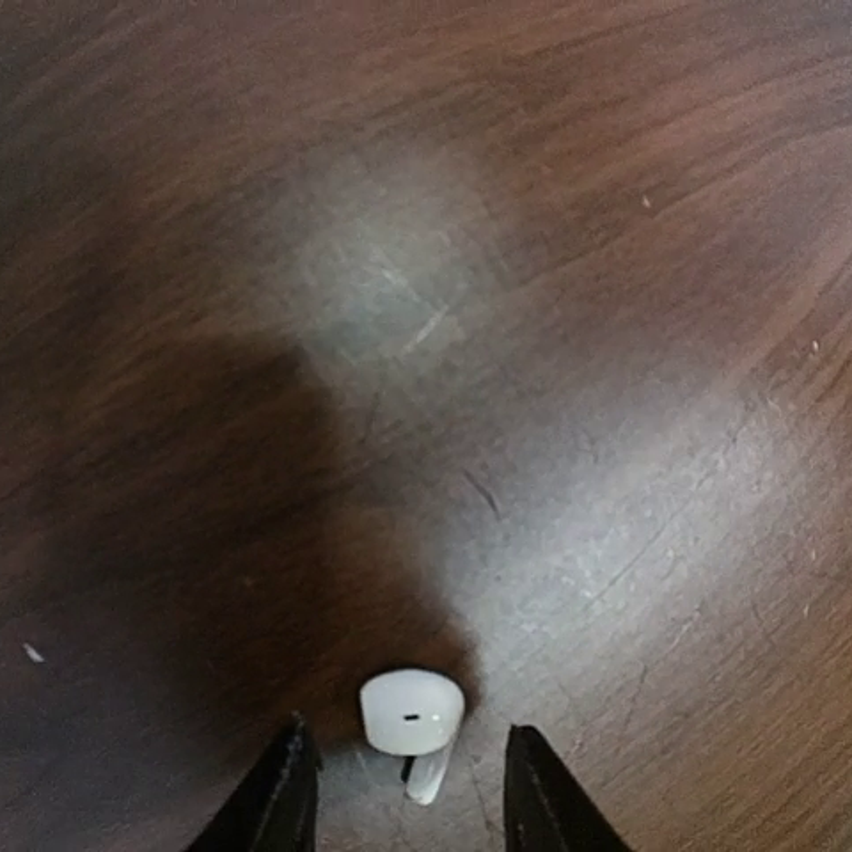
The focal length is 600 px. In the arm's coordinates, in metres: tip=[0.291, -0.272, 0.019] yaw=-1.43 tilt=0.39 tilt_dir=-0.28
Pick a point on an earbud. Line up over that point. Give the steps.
Earbud: pixel (410, 705)
Spot straight below the gripper: (406, 739)
Gap right in the picture ≈ 0.001 m
Gap up in the picture ≈ 0.007 m
Picture right, in the arm's axes = (cos(yaw), sin(yaw)) = (cos(-1.43), sin(-1.43)) = (0.140, -0.990)
Picture up, in the arm's axes = (-sin(yaw), cos(yaw)) = (0.990, 0.140)
Move = gap right × picture right + gap up × picture up = 0.001 × (0.140, -0.990) + 0.007 × (0.990, 0.140) = (0.007, 0.000) m
New position = tip + move = (0.291, -0.272) + (0.007, 0.000) = (0.298, -0.272) m
Distance to move = √(0.007² + 0.000²) = 0.007 m
Lined up before moving (within 0.02 m)? 0.007 < 0.02, so yes
